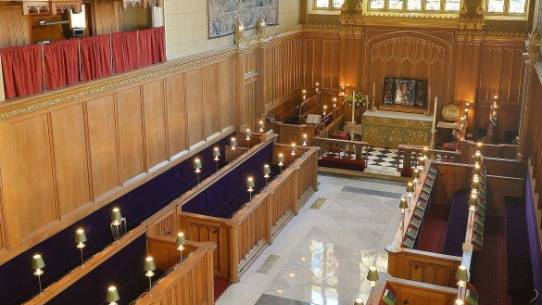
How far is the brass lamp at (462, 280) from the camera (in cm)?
721.9
